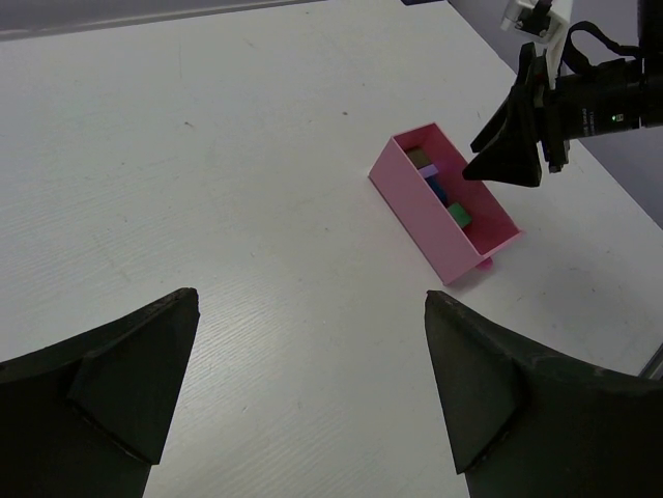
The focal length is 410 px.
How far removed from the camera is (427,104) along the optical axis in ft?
2.000

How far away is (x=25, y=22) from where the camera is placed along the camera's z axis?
1.505 ft

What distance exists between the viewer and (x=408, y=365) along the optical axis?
410 millimetres

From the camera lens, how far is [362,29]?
0.647 meters

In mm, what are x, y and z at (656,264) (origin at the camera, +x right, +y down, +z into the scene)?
(499, 17, 603)

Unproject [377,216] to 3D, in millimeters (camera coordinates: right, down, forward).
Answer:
(64, -44, 485)

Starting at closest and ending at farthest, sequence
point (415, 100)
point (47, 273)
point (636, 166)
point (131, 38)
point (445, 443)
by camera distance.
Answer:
point (47, 273) → point (445, 443) → point (131, 38) → point (415, 100) → point (636, 166)

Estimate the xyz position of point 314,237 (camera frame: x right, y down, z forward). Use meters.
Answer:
(-0.010, -0.017, 0.446)

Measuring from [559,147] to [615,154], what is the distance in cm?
46.3

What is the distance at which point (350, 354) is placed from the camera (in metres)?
0.398

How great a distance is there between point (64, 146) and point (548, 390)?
1.549 feet

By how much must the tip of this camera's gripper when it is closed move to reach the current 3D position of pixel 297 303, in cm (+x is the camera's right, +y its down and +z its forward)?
(-2.0, 3.3, 25.6)

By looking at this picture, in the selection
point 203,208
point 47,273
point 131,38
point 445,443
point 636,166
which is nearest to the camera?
point 47,273

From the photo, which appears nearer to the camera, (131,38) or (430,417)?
(430,417)

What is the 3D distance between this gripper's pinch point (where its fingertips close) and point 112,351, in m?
0.072

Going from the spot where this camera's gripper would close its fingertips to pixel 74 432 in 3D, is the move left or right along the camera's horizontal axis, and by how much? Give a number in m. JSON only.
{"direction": "left", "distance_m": 0.043}

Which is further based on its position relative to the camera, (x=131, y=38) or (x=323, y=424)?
(x=131, y=38)

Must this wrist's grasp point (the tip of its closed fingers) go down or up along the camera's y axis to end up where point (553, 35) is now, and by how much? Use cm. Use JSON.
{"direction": "up", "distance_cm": 18.8}

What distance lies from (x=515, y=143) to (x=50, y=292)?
436 millimetres

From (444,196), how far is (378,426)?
0.924ft

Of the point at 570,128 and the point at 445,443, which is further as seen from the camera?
the point at 445,443

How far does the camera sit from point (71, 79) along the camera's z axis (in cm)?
44.5

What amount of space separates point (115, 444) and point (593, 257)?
64.1 centimetres

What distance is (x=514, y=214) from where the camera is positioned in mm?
558

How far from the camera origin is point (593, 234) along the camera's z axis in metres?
0.590

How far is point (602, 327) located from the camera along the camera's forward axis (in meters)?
0.514

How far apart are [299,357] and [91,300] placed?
0.191m
